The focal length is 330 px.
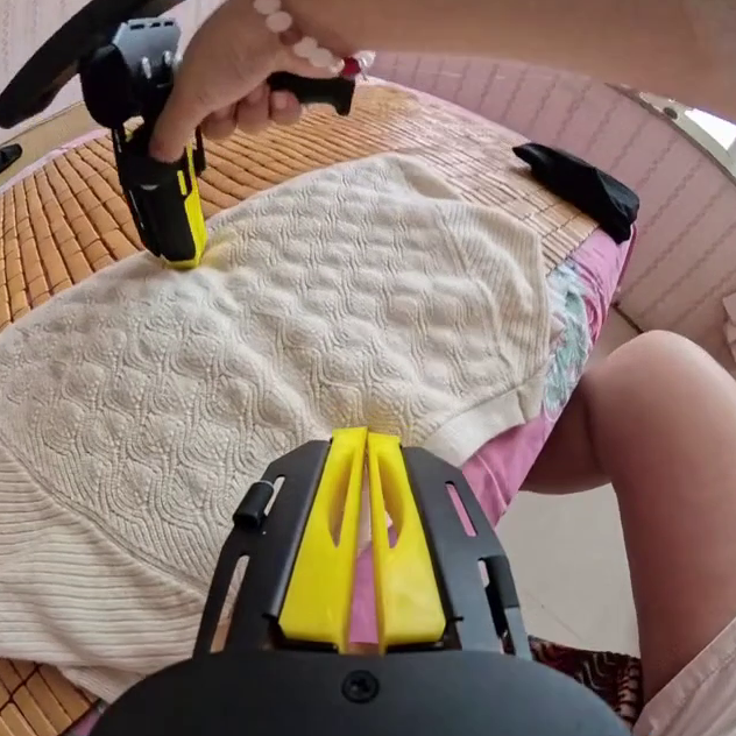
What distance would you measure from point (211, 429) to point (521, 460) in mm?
291

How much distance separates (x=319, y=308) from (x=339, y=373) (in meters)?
0.070

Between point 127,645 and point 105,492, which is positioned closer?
point 127,645

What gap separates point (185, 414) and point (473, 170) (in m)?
0.744

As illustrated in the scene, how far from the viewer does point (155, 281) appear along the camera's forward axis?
27.7 centimetres

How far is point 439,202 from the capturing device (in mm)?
395

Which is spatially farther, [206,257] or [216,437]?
[206,257]

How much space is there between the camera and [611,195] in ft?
2.216

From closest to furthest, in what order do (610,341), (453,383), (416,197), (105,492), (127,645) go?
(127,645) → (105,492) → (453,383) → (416,197) → (610,341)

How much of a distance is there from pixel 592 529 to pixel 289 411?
4.408 ft

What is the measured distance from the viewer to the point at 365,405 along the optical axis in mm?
251

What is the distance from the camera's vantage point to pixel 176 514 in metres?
0.190

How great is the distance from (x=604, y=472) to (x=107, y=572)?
1.923ft

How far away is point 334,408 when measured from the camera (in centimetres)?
24.7

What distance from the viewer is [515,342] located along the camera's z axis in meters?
0.329

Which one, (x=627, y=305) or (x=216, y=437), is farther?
(x=627, y=305)

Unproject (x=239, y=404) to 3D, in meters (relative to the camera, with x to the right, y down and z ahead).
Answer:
(-0.097, 0.025, 0.237)

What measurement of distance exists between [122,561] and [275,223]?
0.345m

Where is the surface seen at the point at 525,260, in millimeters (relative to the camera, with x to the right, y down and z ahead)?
(194, -141, 379)

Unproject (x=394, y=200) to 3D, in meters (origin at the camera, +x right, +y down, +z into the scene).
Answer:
(0.031, -0.207, 0.384)

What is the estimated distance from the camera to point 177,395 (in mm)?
229

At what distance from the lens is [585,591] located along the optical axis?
86.1cm

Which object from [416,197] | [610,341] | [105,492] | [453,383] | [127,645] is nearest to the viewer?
[127,645]
